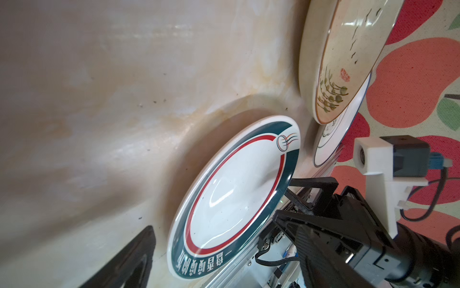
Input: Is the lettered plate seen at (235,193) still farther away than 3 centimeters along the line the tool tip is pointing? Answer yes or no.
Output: Yes.
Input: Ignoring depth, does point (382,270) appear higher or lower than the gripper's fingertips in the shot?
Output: Lower.
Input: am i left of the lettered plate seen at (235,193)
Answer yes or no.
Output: Yes.
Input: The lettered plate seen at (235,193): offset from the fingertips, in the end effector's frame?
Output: Right by 1.1 centimeters, down by 3.4 centimeters, forward by 6.6 centimeters.
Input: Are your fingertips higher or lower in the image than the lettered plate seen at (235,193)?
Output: Lower.
